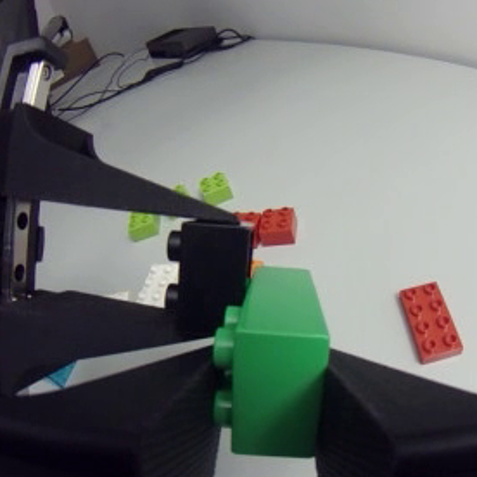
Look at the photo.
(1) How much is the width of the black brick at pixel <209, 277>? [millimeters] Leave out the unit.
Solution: 19
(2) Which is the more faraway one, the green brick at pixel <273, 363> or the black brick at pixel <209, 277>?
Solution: black brick
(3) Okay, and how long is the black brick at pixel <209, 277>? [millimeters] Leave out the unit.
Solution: 32
